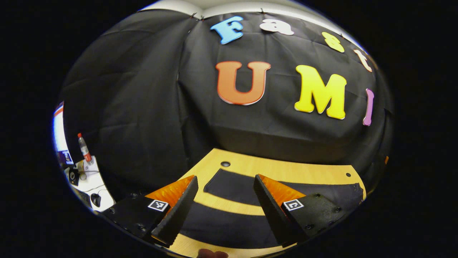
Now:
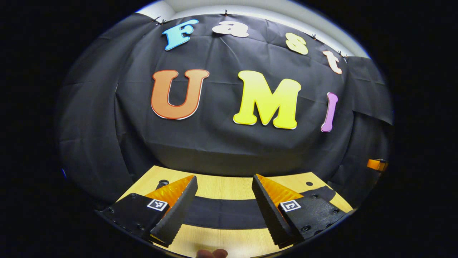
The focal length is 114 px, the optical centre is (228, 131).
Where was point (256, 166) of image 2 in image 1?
[310, 152]
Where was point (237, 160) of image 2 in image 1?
[296, 146]
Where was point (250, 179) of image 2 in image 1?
[304, 167]
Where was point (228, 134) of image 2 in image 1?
[290, 120]
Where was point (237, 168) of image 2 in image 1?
[294, 155]
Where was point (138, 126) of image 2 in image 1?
[200, 110]
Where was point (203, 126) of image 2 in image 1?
[267, 111]
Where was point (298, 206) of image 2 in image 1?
on the gripper
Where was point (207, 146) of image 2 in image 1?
[271, 129]
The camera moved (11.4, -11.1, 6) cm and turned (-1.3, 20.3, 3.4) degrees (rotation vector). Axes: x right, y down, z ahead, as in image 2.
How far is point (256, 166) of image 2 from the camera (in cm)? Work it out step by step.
In image 1: (310, 152)
Lens distortion: too large to triangulate
Estimated depth ≈ 60.0 cm
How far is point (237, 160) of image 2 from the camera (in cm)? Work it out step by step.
In image 1: (296, 146)
Lens distortion: too large to triangulate
Estimated depth ≈ 57.7 cm
